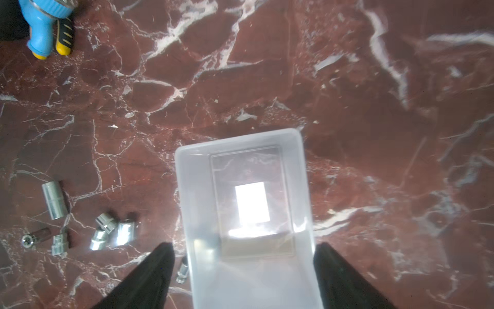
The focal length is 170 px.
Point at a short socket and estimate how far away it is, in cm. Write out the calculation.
Pixel: (105, 220)
Opposite edges: (100, 215), (113, 229)
Span in pixels = √((113 − 100)² + (229 − 215)²) = 19 px
Physical span ≈ 2.5 cm
Distance = focal length × physical span / span in pixels = 170 × 2.5 / 19 = 22.4 cm
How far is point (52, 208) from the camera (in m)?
0.23
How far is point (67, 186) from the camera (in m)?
0.25
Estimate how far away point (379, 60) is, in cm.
20.0
